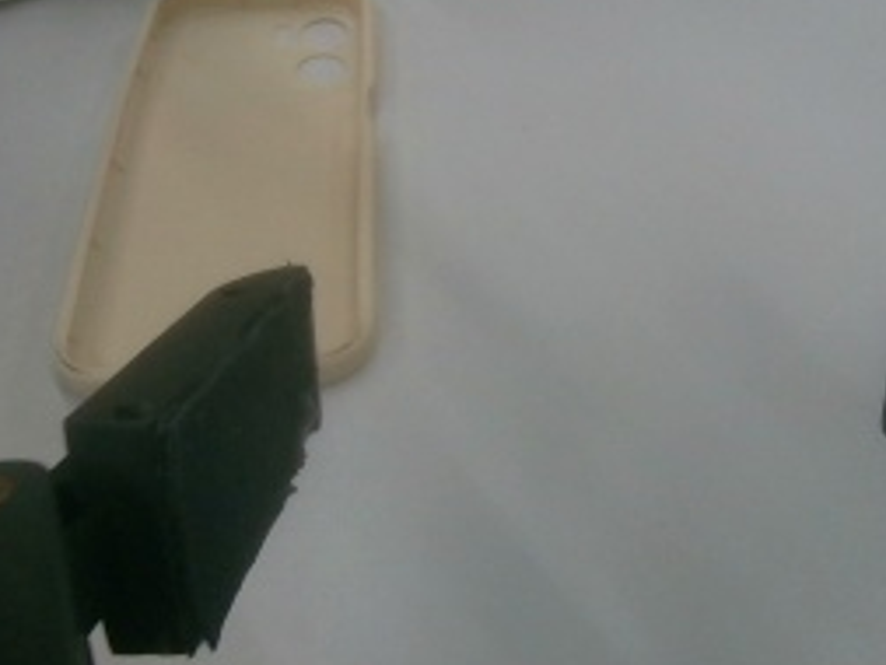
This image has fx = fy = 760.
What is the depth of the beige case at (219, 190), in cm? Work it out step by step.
Physical size ≈ 8.6 cm
Edges: (94, 189), (378, 192)
Apparent size = √((378 − 94)² + (192 − 189)²) = 284 px
Depth = focal length × physical size ÷ apparent size = 760 × 8.6 ÷ 284 = 23.0 cm
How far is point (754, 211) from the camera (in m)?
0.25
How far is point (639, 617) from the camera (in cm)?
17.2
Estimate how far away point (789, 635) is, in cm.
17.1
